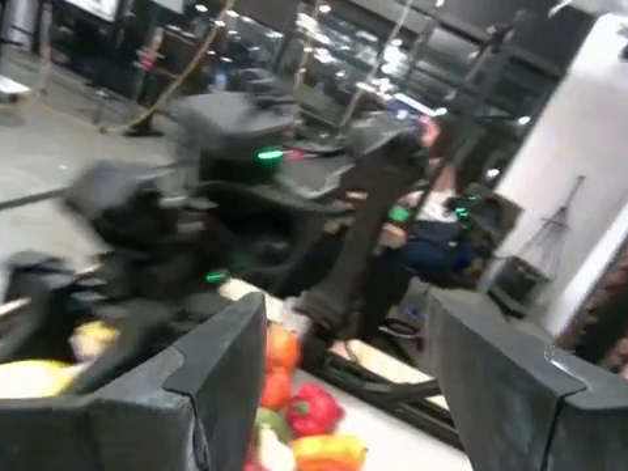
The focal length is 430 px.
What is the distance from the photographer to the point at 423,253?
7.354ft

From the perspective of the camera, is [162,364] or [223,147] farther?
[223,147]

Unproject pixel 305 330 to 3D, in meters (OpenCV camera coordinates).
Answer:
(-0.014, 0.159, 0.710)

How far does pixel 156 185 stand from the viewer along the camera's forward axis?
0.232 m

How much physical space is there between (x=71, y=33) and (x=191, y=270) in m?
5.466

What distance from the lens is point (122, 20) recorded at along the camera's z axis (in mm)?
4410

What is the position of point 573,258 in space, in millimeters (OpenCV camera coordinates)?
(2896, 257, 4733)

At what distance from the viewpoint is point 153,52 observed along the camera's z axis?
420.5cm

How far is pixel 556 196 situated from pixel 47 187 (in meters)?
4.898

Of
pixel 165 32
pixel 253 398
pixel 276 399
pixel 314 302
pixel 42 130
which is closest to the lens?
pixel 253 398

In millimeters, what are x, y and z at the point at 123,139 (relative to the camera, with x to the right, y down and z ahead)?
(-1933, -975, 4269)

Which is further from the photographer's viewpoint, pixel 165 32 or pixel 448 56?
pixel 448 56

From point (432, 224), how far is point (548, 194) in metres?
3.264

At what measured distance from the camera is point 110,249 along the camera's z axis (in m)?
0.253

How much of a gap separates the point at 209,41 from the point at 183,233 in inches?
184.85

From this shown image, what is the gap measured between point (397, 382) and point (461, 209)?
5.235ft

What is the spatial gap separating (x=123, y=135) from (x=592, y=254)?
5138 millimetres

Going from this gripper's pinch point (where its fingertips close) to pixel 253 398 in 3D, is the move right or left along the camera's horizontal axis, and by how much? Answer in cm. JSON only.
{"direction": "left", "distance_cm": 2.1}

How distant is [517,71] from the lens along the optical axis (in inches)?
186.05

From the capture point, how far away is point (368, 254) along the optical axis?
62.9 cm

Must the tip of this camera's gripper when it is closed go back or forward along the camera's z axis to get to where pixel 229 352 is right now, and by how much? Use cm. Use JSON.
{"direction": "back", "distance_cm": 3.7}

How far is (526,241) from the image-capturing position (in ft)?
16.104

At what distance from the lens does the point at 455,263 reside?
2.251 meters

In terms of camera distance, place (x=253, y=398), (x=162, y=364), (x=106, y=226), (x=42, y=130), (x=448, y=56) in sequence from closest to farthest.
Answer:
(x=162, y=364) → (x=253, y=398) → (x=106, y=226) → (x=42, y=130) → (x=448, y=56)

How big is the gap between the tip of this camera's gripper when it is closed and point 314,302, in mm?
593

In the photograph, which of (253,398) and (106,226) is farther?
(106,226)

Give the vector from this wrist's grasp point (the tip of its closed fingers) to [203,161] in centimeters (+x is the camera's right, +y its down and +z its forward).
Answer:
(-7.3, -6.3, 13.8)
